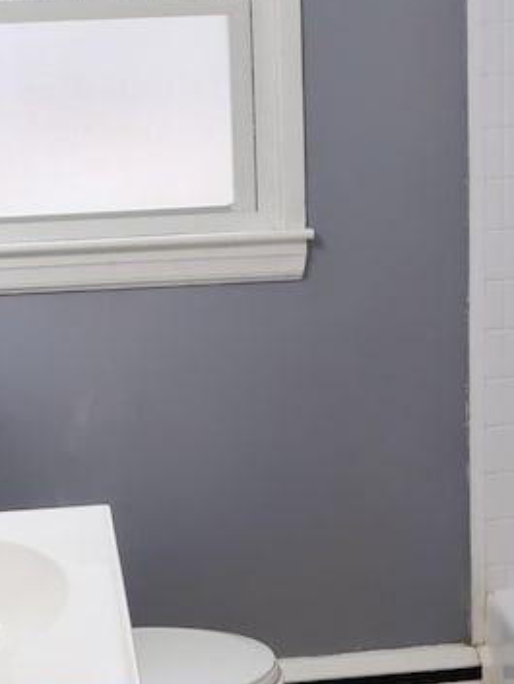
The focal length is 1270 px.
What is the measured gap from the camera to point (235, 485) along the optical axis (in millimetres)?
2686

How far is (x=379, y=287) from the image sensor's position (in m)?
2.68

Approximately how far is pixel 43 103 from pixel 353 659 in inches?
53.4

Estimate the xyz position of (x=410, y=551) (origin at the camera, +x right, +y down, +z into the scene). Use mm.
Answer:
(332, 457, 2774)

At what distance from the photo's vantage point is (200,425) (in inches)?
105

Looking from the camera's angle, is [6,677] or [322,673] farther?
[322,673]

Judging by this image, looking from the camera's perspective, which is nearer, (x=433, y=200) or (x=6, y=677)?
(x=6, y=677)

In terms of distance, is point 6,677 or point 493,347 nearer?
point 6,677

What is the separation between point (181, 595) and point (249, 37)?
1174mm

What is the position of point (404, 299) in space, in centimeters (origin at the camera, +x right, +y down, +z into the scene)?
(31, -9, 269)

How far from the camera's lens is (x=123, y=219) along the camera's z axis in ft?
8.50

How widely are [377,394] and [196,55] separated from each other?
2.62ft

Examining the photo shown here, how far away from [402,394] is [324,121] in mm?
597

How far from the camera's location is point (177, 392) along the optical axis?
2637mm

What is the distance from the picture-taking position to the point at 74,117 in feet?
8.43

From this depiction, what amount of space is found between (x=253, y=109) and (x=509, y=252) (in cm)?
61

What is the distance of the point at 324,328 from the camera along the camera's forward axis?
8.75 feet

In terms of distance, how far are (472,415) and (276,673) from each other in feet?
2.61

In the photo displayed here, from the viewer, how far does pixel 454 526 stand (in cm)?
278

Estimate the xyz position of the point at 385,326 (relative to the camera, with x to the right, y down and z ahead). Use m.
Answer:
(0.27, -0.03, 2.69)

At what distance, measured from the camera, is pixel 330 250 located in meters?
2.65
